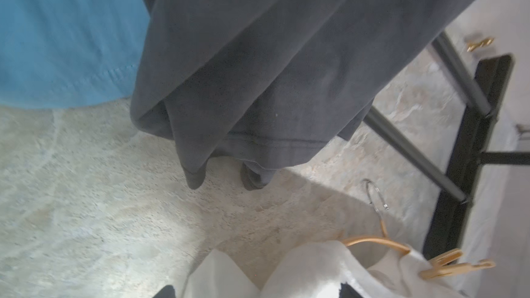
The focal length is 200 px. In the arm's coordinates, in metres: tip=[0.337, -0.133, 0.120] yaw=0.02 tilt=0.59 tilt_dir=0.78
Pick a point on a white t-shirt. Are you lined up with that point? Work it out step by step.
White t-shirt: pixel (307, 287)
Where the gripper would land: (210, 224)
Gap right in the image ≈ 0.041 m
Gap up in the image ≈ -0.018 m
Image right, in the arm's axes = (cos(yaw), sin(yaw)) = (cos(0.02), sin(0.02)) = (1.000, 0.020)
Image up, in the arm's axes = (-sin(yaw), cos(yaw)) = (-0.020, 1.000)
Move = gap right · image right + gap up · image up = 0.041 · (1.000, 0.020) + (-0.018) · (-0.020, 1.000) = (0.041, -0.017) m
Target = tip + move = (0.337, -0.133) + (0.041, -0.017) = (0.378, -0.150) m
Distance to move = √(0.041² + (-0.017)²) = 0.044 m
Lined up (within 0.02 m)? 0.044 ≥ 0.02, so no
